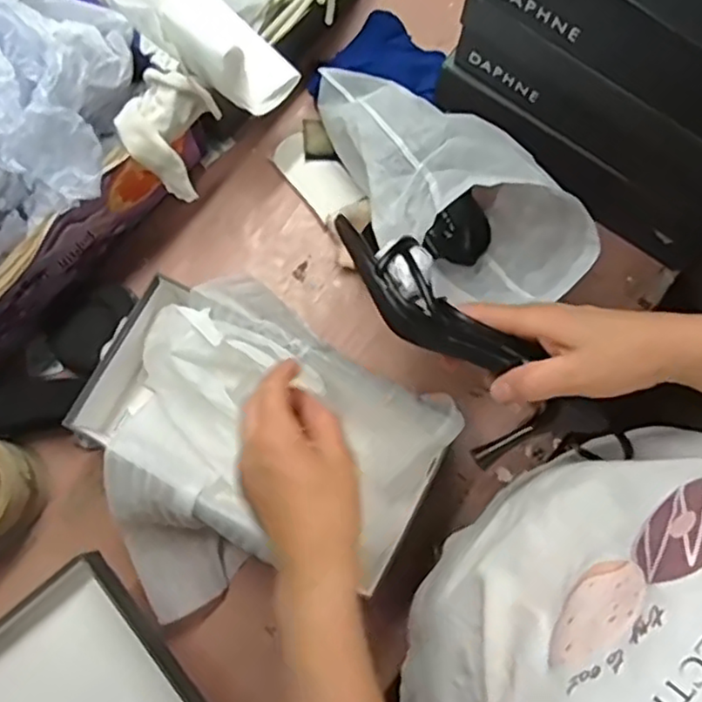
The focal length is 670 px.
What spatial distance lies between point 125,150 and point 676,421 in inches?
19.03

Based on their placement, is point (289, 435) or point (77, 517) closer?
point (289, 435)

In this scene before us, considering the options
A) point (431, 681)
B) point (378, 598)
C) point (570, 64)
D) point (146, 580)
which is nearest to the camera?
point (431, 681)

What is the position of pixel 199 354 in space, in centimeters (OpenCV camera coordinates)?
(-12.9, 0.2, 56.6)

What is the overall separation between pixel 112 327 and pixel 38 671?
0.296 m

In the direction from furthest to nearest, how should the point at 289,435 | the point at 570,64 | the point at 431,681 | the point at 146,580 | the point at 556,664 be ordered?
the point at 146,580 > the point at 570,64 > the point at 431,681 > the point at 289,435 > the point at 556,664

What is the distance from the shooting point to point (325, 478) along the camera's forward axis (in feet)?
1.303

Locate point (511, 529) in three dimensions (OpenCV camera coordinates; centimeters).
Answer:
(10.1, 11.2, 43.8)

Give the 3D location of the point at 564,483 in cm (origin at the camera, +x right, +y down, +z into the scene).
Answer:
(12.9, 8.0, 42.2)

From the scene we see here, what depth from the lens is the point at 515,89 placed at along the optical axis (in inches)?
23.66

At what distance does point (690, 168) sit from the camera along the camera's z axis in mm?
543

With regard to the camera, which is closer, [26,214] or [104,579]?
[104,579]

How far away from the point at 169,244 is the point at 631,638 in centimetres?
56.4

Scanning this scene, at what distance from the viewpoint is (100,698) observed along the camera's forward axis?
1.718 feet

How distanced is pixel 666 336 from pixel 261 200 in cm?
42.6

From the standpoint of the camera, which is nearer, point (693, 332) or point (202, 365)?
point (693, 332)

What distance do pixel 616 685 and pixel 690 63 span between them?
0.383 m

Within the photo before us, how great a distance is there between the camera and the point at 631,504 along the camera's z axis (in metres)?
0.353

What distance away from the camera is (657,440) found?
50.7 cm

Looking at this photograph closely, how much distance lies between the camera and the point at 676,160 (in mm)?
545

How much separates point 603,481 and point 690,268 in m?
1.046

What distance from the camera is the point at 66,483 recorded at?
0.632 metres

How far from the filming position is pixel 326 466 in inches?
15.82
